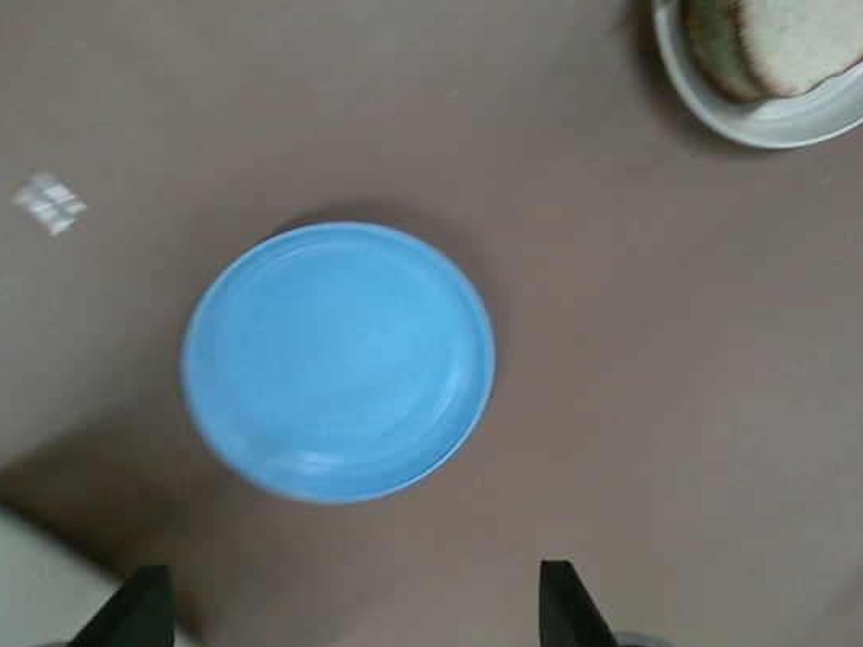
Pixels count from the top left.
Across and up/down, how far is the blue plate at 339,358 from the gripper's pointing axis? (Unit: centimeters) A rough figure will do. left: 3 cm, up: 3 cm
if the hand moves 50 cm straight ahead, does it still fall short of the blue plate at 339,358 no
